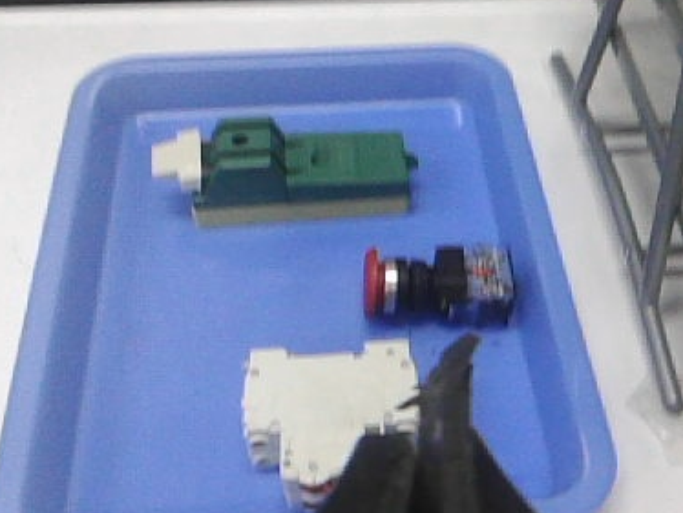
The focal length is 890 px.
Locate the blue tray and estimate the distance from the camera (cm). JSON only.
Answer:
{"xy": [106, 490], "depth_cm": 40.6}

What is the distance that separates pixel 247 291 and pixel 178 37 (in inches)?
9.25

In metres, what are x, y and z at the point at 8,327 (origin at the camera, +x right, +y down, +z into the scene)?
(-0.168, 0.036, 0.472)

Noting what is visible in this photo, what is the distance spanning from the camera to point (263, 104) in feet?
1.867

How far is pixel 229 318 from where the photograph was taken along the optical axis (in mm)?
464

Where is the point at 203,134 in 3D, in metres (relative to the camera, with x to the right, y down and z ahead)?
(-0.083, -0.074, 0.556)

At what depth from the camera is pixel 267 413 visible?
0.386 m

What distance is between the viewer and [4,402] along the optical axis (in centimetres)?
44.3

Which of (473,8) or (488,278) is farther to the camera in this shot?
(473,8)

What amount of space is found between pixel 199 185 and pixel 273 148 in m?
0.043

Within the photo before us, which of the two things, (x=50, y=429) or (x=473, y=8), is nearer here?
(x=50, y=429)

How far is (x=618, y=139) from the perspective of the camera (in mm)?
537

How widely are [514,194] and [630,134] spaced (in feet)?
0.343

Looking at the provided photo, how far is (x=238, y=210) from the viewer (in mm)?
496

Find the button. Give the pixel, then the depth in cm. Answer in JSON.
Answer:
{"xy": [442, 285], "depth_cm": 43.9}

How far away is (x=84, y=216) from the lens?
490 mm

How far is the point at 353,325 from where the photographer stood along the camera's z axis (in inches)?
18.06

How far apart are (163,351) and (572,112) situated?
11.50 inches

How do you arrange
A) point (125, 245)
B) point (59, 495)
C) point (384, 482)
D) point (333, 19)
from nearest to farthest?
point (384, 482), point (59, 495), point (125, 245), point (333, 19)
